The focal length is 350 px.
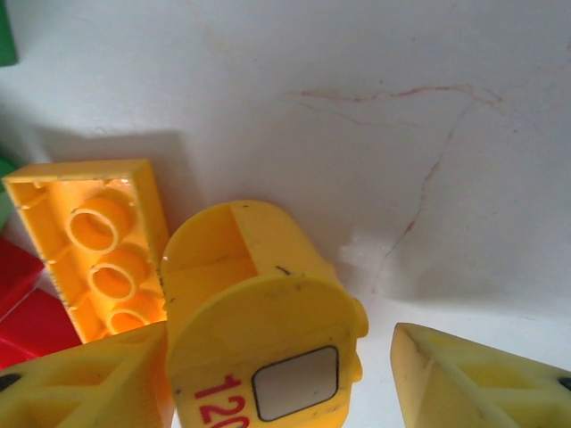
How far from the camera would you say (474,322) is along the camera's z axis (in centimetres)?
10.5

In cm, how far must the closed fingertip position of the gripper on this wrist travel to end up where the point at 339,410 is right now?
2.1

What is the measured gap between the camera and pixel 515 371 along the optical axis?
6.8cm

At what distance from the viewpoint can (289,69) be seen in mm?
75

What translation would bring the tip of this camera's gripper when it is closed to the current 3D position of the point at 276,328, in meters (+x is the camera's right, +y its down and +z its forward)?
(-0.003, -0.012, -0.029)

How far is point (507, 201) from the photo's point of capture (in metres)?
0.09

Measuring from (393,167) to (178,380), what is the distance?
0.213 feet

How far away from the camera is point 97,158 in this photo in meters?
0.09

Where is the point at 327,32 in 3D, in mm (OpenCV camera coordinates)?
(9, -37, 71)

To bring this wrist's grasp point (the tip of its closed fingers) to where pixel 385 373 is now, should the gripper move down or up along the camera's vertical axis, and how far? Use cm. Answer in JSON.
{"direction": "down", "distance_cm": 2.1}

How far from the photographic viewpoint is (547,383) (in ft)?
0.20

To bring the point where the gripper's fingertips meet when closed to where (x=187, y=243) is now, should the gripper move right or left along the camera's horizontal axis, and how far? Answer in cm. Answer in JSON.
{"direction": "left", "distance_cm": 2.4}

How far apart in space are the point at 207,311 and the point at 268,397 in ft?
0.08

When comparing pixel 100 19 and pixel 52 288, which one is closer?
pixel 100 19

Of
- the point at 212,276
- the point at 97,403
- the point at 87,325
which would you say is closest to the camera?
the point at 97,403

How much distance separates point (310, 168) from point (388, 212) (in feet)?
0.08

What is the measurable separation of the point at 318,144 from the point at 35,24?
67 mm

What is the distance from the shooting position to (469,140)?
0.260ft

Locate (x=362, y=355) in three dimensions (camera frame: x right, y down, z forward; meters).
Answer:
(0.026, 0.047, 0.116)

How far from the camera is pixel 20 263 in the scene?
0.339ft

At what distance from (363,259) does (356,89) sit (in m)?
0.04

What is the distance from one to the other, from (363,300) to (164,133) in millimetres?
72

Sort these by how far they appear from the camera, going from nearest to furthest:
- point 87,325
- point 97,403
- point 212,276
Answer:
point 97,403 < point 212,276 < point 87,325

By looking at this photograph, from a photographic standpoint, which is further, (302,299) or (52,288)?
(52,288)

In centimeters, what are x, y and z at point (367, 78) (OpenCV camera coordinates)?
(1.8, -2.9, 7.5)

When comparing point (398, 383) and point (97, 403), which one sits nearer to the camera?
point (97, 403)

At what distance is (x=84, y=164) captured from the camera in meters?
0.09
